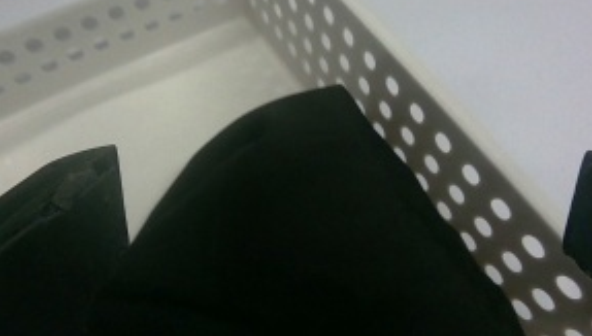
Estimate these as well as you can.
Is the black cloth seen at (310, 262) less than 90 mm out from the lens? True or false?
false

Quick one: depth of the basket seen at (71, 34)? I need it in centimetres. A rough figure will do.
approximately 23 cm

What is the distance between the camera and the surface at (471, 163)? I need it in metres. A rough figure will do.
approximately 0.15 m

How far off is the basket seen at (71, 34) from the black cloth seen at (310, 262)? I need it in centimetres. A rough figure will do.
approximately 18 cm

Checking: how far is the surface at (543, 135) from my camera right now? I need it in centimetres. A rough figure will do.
approximately 24 cm

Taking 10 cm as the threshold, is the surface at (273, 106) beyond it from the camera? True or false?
true

